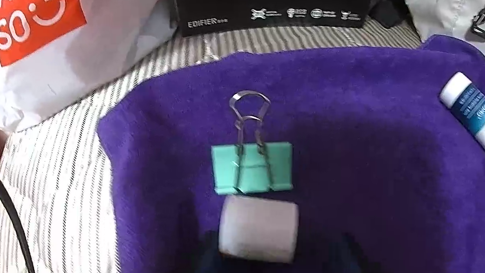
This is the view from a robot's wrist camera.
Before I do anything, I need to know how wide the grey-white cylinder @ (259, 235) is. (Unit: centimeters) Roughly 3 centimeters
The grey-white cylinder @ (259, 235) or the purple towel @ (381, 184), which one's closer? The grey-white cylinder
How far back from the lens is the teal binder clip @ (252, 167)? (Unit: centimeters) Roughly 13 centimeters
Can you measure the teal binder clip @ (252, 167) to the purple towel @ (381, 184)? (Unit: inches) Roughly 3 inches
